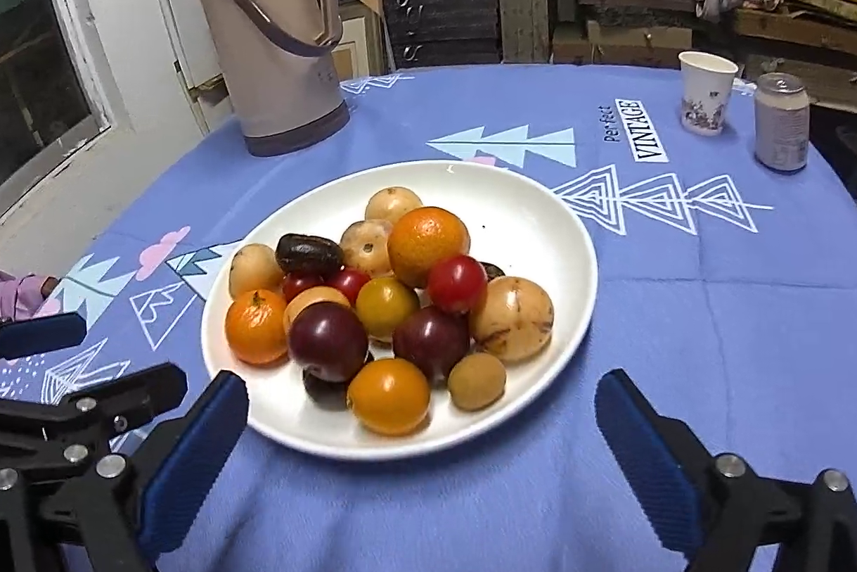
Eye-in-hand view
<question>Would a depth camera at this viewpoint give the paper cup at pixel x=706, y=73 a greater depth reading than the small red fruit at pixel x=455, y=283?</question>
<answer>yes</answer>
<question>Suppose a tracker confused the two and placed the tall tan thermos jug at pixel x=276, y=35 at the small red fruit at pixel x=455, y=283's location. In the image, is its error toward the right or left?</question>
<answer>right</answer>
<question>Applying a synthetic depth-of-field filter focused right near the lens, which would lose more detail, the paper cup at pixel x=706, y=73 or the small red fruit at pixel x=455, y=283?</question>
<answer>the paper cup</answer>
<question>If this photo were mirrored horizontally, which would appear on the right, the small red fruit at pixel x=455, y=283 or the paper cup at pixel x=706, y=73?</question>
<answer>the small red fruit</answer>
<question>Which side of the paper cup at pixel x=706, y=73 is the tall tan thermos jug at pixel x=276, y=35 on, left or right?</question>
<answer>left</answer>
